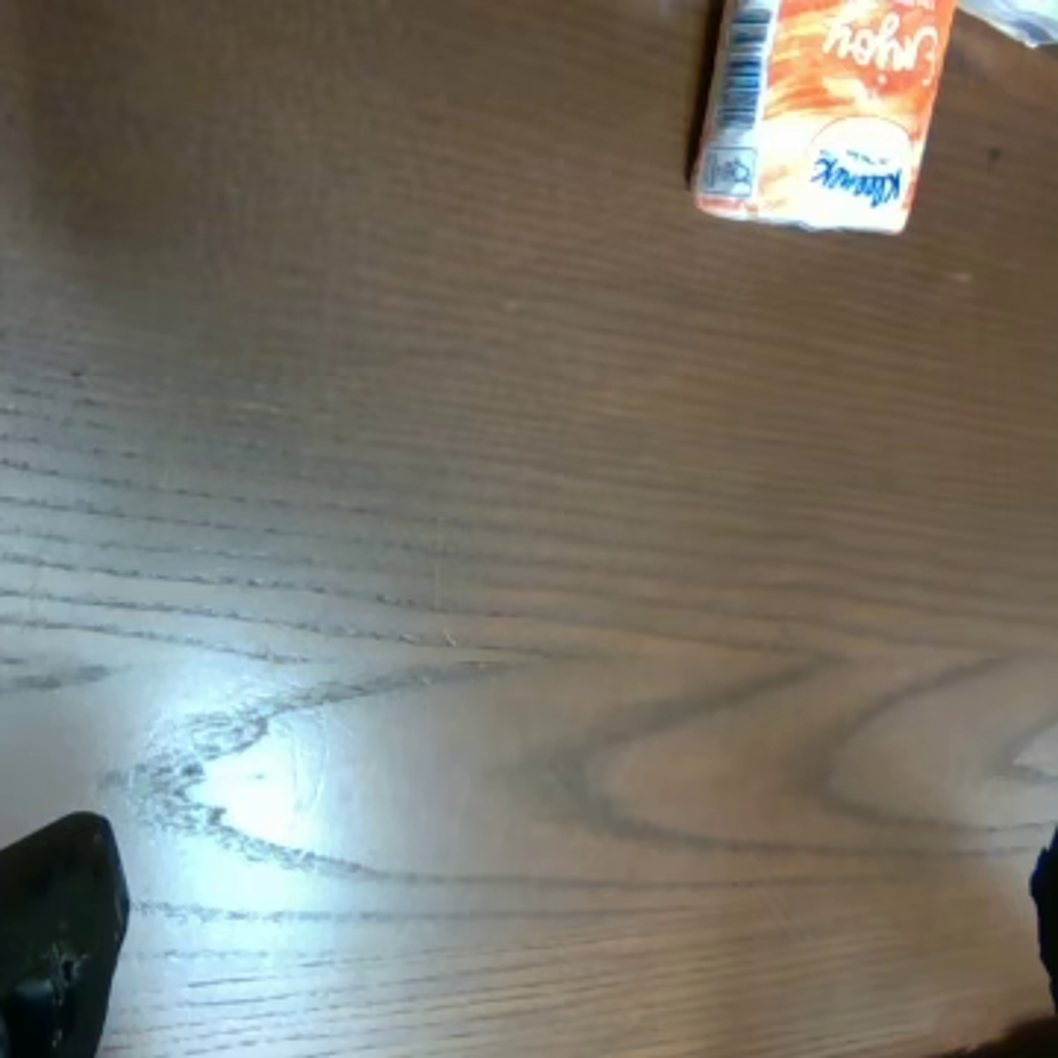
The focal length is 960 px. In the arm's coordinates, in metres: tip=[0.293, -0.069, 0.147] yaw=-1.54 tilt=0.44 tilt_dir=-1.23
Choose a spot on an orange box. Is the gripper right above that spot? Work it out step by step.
Orange box: at (830, 63)
Going straight down, the gripper lands at: (299, 473)
Gap right in the picture ≈ 0.122 m
Gap up in the picture ≈ 0.095 m
Picture right, in the arm's axes = (cos(yaw), sin(yaw)) = (cos(-1.54), sin(-1.54)) = (0.031, -1.000)
Picture up, in the arm's axes = (-sin(yaw), cos(yaw)) = (1.000, 0.031)
Move = gap right × picture right + gap up × picture up = 0.122 × (0.031, -1.000) + 0.095 × (1.000, 0.031) = (0.099, -0.119) m
Target = tip + move = (0.293, -0.069) + (0.099, -0.119) = (0.392, -0.188) m
Distance to move = √(0.099² + (-0.119)²) = 0.155 m
Lined up (within 0.02 m)? 0.155 ≥ 0.02, so no
